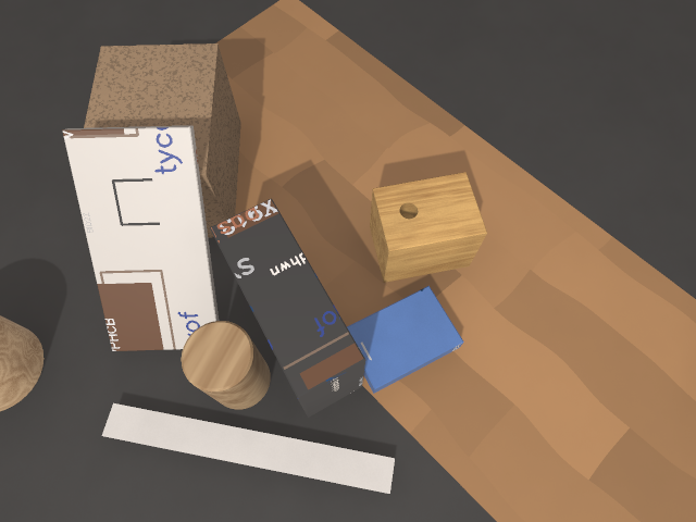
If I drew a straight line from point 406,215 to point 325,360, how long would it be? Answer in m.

0.120 m

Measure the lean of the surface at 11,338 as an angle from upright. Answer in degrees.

0°

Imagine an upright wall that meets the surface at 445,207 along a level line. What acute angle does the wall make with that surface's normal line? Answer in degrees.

0°

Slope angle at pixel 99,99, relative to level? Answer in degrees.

0°

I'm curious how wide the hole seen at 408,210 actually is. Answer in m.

0.011 m

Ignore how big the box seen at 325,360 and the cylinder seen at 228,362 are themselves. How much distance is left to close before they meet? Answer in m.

0.008 m

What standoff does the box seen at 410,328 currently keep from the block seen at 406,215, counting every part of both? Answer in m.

0.014 m

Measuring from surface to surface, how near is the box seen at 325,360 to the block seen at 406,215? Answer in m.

0.049 m

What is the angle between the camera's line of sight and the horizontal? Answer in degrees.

66°

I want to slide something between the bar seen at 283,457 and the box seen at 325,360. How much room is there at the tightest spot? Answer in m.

0.014 m

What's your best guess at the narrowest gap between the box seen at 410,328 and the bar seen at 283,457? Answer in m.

0.036 m

